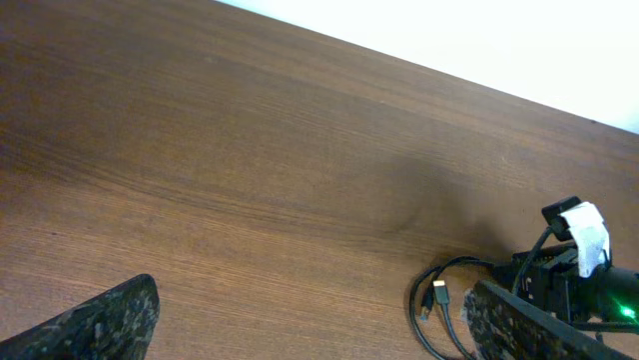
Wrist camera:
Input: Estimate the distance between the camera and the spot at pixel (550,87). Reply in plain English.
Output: I'd say 0.665 meters.
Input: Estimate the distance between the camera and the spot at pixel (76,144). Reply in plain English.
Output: I'd say 0.383 meters.
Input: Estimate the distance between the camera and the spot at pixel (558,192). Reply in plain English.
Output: I'd say 0.561 meters.
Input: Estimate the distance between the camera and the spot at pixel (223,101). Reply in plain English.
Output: I'd say 0.476 meters.
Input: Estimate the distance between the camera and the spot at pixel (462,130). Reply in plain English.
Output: I'd say 0.583 meters.
